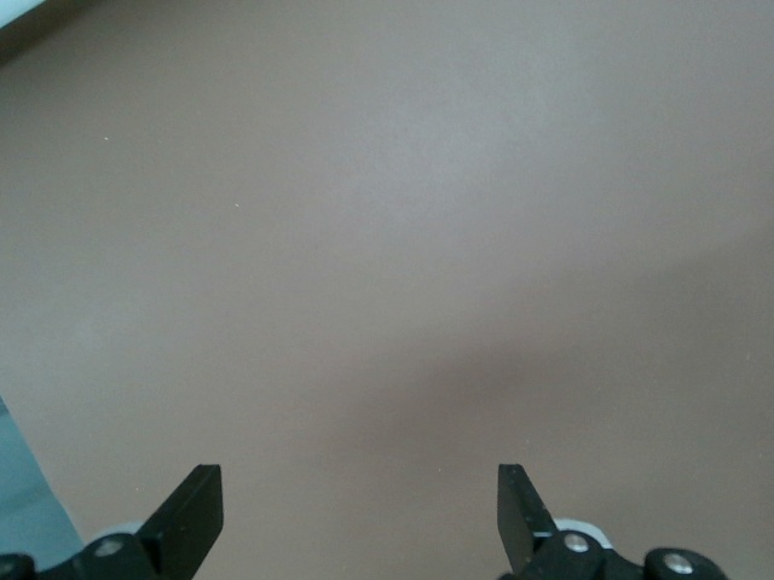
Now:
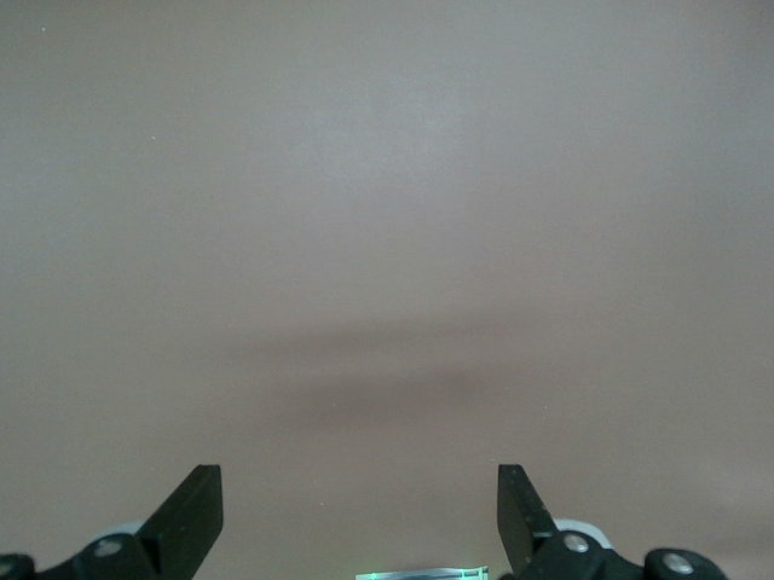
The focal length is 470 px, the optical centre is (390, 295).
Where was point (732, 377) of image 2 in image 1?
out of view
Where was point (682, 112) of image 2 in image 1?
out of view
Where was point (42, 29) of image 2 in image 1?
[102, 137]
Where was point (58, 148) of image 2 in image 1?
[147, 250]
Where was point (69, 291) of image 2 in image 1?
[201, 397]
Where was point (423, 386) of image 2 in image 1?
[634, 384]
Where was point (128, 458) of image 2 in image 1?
[313, 562]
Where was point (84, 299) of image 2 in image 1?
[217, 400]
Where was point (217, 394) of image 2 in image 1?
[387, 465]
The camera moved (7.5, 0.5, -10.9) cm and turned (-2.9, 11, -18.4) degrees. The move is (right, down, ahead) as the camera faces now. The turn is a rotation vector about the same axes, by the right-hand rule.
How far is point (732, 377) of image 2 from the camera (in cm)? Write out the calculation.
Same point in image 1: out of view, so can't triangulate
Depth by eye ≈ 63.9 cm
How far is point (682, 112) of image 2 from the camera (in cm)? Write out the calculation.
Same point in image 1: out of view, so can't triangulate
Depth by eye ≈ 57.9 cm
